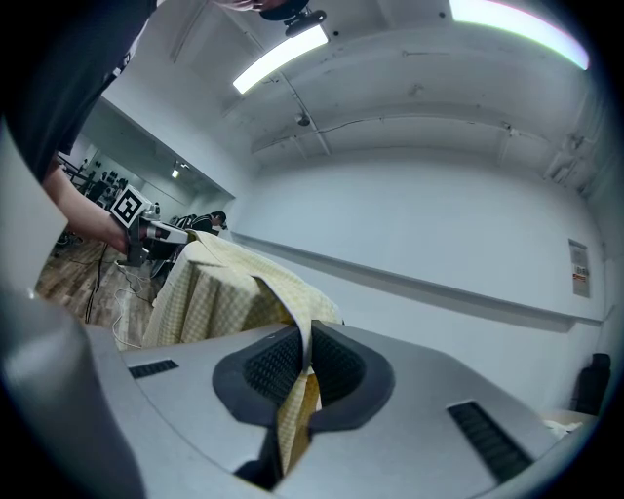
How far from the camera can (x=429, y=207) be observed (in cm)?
121.1

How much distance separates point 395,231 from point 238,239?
2619 mm

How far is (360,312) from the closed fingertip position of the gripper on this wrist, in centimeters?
140.3

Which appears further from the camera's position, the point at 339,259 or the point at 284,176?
the point at 284,176

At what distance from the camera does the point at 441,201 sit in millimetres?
1161

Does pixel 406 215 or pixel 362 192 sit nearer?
pixel 406 215

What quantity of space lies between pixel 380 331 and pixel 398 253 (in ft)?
2.38

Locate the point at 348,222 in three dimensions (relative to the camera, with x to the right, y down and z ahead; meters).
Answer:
(0.414, -0.280, 1.609)

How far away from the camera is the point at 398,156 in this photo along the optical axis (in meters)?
1.57

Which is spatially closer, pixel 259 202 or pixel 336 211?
pixel 336 211

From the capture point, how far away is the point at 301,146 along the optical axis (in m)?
2.23

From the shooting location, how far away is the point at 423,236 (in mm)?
1168

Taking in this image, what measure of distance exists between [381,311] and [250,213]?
2.63 meters

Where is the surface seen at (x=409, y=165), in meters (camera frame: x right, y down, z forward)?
(1.193, -1.002, 1.454)

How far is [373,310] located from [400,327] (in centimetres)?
28.3

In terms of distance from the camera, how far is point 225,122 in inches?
85.01

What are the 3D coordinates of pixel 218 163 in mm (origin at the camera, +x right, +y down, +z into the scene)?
(-1822, -1663, 2383)

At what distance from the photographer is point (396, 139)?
1555 millimetres

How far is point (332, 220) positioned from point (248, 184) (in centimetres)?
237.0

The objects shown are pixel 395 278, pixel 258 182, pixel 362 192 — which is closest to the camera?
pixel 395 278

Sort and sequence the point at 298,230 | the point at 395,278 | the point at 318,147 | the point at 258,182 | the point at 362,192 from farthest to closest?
1. the point at 258,182
2. the point at 318,147
3. the point at 298,230
4. the point at 362,192
5. the point at 395,278

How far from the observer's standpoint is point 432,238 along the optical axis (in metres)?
1.12

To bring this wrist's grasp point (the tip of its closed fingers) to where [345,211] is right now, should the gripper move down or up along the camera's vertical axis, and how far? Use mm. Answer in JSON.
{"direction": "up", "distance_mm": 486}

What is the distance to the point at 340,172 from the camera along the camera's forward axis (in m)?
1.93

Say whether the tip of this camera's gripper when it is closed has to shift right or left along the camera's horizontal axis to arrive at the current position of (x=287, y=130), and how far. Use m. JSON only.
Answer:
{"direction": "left", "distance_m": 0.435}

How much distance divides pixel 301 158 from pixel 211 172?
1769mm

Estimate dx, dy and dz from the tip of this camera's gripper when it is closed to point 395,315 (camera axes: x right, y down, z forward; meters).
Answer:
(0.748, 0.547, 1.029)
